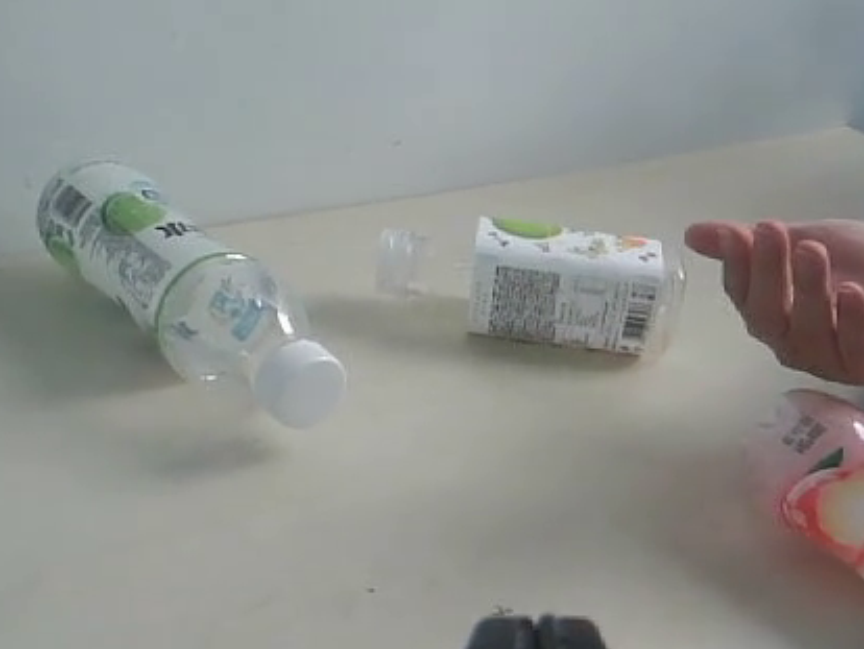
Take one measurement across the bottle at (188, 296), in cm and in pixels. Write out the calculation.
Actual size ≈ 5.5 cm
Edges: (155, 334), (231, 251)
Size in the image = √((231 - 155)² + (334 - 251)²) = 113 px
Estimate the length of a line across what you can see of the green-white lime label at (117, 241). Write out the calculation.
Actual size ≈ 6.2 cm
Edges: (85, 278), (161, 192)
Size in the image = √((161 - 85)² + (278 - 192)²) = 115 px
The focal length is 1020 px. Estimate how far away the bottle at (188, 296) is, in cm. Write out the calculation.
Distance from the camera = focal length · actual size / size in the image = 1020 · 5.5 / 113 = 49.6 cm
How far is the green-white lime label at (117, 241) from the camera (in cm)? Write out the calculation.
Distance from the camera = focal length · actual size / size in the image = 1020 · 6.2 / 115 = 55.0 cm
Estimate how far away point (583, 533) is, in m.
0.48
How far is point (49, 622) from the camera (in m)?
0.40
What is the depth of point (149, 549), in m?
0.44
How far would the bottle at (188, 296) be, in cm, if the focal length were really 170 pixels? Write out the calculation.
Distance from the camera = focal length · actual size / size in the image = 170 · 5.5 / 113 = 8.3 cm
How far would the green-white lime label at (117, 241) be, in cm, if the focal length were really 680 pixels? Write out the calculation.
Distance from the camera = focal length · actual size / size in the image = 680 · 6.2 / 115 = 36.7 cm
